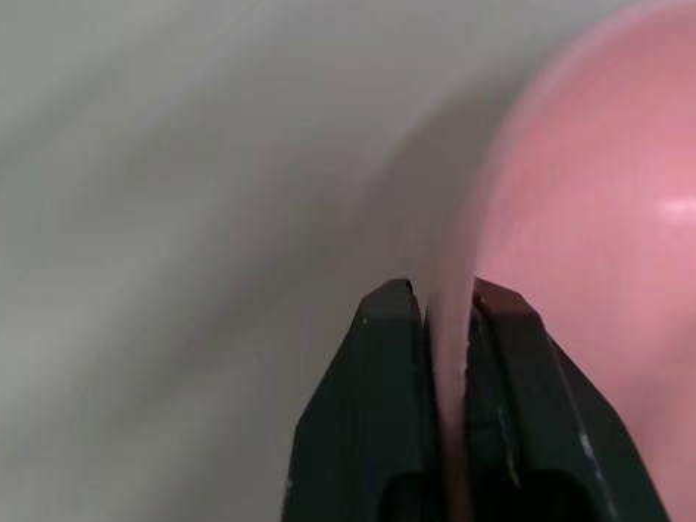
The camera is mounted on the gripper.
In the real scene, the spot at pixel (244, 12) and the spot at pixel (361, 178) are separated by 5 cm, point to point.
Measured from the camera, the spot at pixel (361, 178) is 14 cm away.
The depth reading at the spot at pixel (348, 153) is 15 cm.
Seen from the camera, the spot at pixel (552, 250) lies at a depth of 11 cm.
